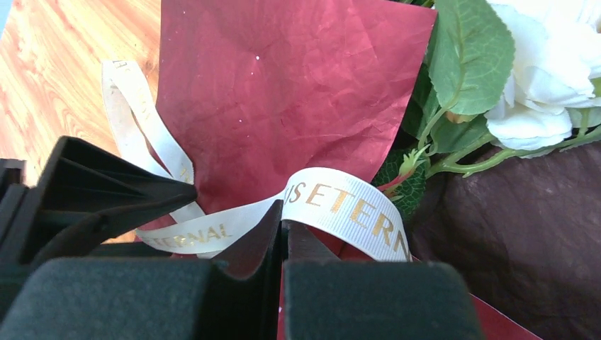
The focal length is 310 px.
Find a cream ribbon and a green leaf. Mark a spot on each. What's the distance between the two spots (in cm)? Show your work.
Cream ribbon: pixel (332, 202), depth ≈ 11.1 cm
Green leaf: pixel (474, 49), depth ≈ 9.6 cm
Gap in the image plane ≈ 6.6 cm
Depth gap = 11.1 - 9.6 = 1.5 cm
Distance = sqrt(gap in the image plane^2 + depth gap^2) = sqrt(6.6^2 + 1.5^2) = 6.8 cm
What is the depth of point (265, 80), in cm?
15.7
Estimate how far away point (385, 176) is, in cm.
13.3
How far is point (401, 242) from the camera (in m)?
0.114
